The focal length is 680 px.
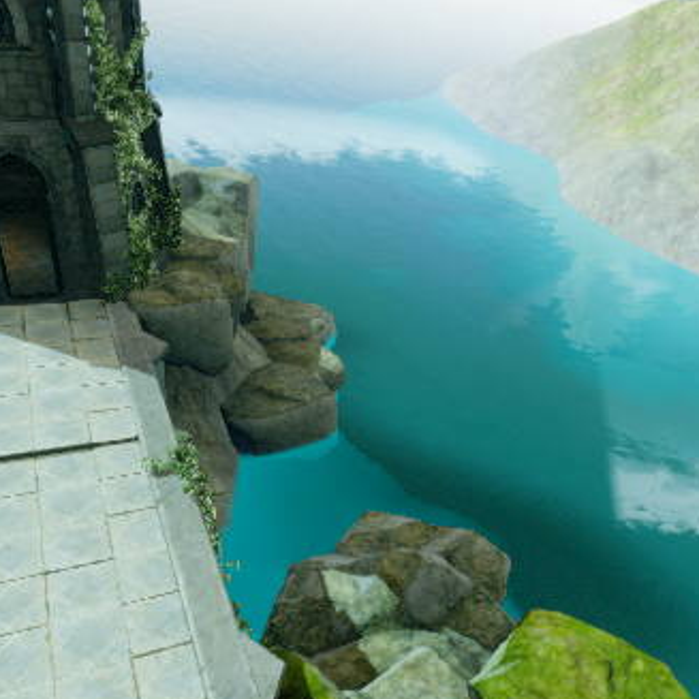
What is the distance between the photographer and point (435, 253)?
49946 mm

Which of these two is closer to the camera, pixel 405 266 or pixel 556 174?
pixel 405 266

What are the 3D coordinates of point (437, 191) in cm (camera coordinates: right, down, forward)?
(770, -1313, 5935)

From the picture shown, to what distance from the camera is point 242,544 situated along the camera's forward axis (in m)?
18.8

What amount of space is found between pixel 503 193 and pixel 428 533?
4453cm

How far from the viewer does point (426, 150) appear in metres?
63.9

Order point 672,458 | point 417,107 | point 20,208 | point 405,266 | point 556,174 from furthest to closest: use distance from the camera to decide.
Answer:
point 417,107
point 556,174
point 405,266
point 672,458
point 20,208

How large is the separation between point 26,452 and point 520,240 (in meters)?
41.8

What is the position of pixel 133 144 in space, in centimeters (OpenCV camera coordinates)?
(-538, -510, 1861)

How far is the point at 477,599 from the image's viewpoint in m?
15.6

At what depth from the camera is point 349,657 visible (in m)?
13.2

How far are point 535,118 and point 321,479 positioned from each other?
49358 millimetres

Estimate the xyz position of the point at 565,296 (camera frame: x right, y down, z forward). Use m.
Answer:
(13.70, -3.23, 42.57)

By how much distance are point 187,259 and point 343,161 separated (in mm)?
46483

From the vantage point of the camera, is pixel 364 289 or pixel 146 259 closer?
pixel 146 259

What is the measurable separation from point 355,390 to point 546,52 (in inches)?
1943

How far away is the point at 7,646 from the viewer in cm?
980

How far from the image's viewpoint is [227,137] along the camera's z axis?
218 ft

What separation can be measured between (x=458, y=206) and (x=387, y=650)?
48.5 m

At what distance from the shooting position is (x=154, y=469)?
12.9 m

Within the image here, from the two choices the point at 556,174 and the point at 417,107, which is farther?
the point at 417,107

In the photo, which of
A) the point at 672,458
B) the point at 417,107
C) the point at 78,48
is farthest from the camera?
the point at 417,107

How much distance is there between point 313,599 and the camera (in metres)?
14.9
